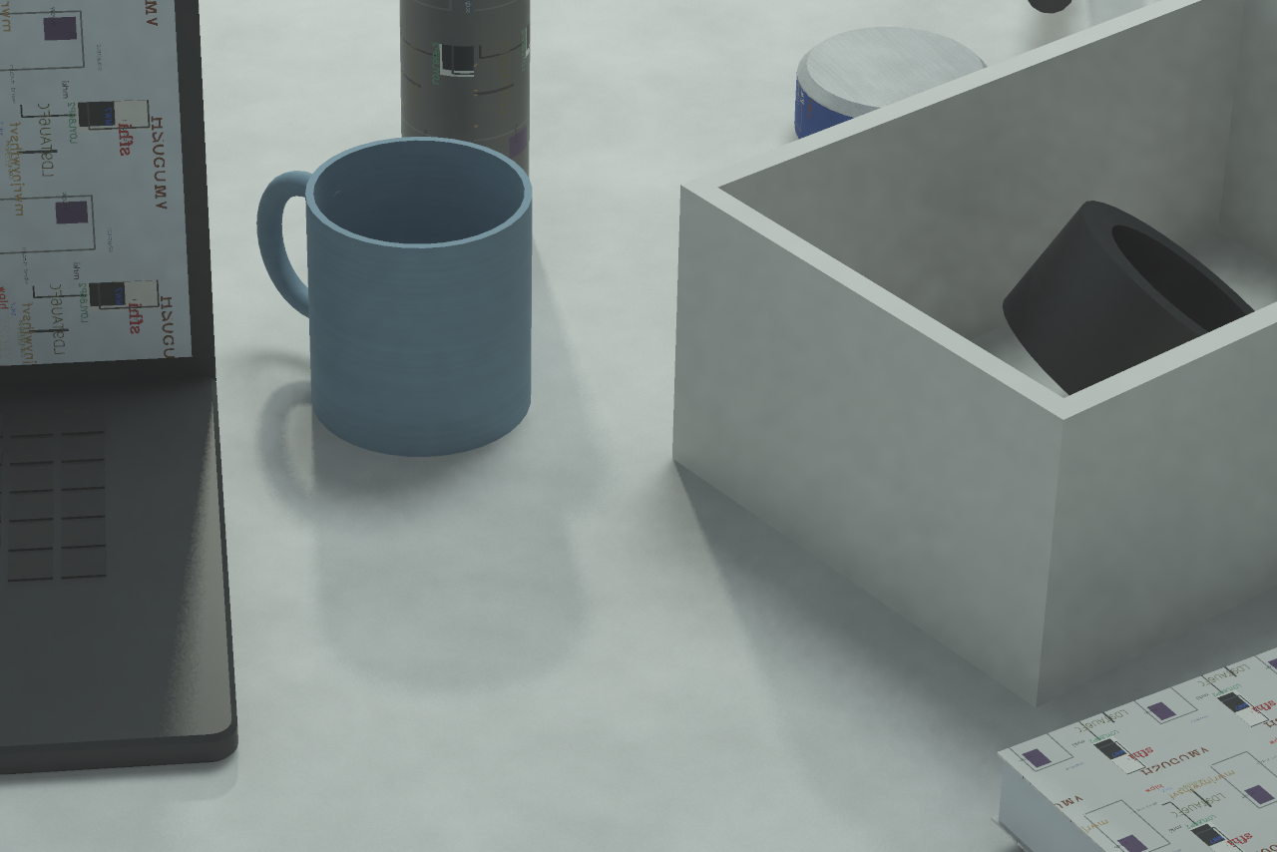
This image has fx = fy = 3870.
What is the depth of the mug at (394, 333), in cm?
151.9
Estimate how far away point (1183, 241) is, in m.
1.621
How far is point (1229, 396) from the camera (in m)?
1.348
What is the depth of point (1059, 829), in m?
1.252
